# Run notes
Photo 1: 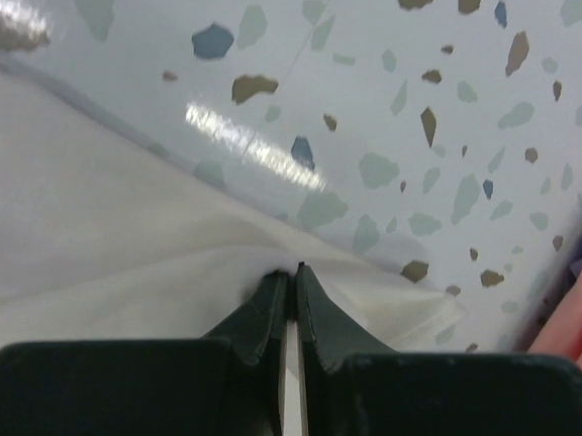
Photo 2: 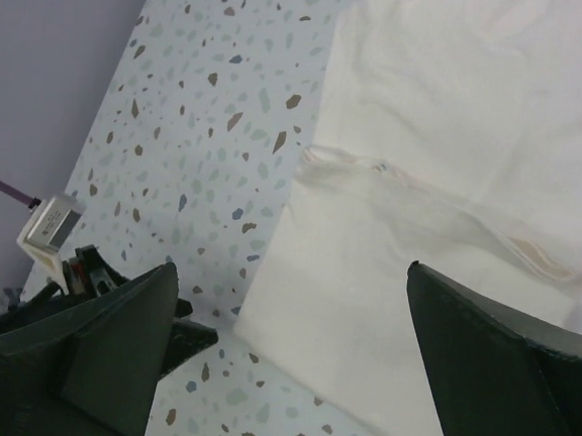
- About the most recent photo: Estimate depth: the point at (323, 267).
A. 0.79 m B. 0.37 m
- B
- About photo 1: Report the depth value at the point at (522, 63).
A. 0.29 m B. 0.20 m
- B
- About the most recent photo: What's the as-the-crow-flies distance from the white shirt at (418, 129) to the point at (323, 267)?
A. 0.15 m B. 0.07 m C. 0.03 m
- A
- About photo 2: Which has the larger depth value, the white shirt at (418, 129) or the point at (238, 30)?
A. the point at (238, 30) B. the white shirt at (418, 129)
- A
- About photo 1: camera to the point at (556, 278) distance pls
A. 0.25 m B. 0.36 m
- A
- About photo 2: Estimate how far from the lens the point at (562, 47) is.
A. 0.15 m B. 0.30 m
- B
